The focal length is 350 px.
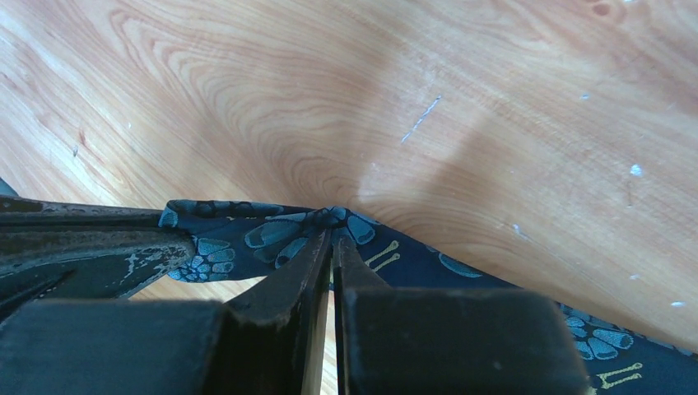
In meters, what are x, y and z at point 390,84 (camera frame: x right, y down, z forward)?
(0.017, -0.043, 0.135)

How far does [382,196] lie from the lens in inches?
5.85

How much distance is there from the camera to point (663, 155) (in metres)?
0.11

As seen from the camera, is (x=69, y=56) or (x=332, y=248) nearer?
(x=332, y=248)

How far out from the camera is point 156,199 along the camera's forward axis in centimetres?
20.6

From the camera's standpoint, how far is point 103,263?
9.9 cm

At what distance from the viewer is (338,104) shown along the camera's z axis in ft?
0.48

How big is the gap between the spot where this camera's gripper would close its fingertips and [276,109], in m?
0.06

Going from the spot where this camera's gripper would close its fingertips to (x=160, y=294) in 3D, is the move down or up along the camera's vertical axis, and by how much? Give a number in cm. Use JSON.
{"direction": "down", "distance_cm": 4.6}

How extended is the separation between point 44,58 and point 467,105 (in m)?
0.25

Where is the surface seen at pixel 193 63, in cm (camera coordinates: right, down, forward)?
(-7.3, -6.4, 16.9)

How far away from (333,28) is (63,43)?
172mm

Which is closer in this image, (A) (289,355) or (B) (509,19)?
(A) (289,355)

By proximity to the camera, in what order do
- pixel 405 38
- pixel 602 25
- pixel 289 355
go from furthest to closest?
pixel 405 38 → pixel 602 25 → pixel 289 355

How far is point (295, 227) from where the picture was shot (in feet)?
0.45

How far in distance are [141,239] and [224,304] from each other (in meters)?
0.08

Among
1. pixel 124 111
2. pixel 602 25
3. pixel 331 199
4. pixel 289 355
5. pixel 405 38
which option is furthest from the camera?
pixel 124 111

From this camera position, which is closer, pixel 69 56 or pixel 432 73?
pixel 432 73

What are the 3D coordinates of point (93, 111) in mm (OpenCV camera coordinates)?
(-150, -50, 208)

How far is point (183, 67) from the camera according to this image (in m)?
0.17

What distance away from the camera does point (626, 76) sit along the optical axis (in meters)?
0.11

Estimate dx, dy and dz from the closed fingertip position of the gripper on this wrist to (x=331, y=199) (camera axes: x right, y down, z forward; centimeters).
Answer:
(0.0, -1.6, 1.0)

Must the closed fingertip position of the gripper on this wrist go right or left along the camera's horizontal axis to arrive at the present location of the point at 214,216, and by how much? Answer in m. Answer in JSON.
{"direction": "left", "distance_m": 0.040}

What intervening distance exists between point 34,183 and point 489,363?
1.077ft

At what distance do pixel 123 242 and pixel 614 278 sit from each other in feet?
0.53

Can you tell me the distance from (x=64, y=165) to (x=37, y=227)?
0.18 metres

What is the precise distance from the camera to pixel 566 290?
0.423 ft
